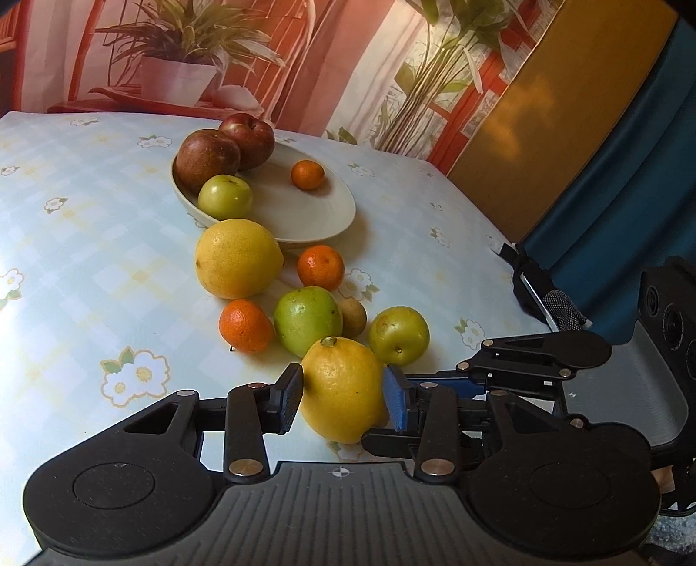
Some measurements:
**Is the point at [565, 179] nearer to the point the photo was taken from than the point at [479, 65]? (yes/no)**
no

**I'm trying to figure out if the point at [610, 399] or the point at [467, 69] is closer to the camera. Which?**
the point at [610, 399]

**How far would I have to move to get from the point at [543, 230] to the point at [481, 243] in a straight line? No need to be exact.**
46 centimeters

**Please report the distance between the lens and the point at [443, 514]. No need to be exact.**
5 centimeters

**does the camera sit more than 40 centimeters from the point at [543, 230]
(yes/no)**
yes

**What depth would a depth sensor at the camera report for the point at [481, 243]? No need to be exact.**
47 centimeters

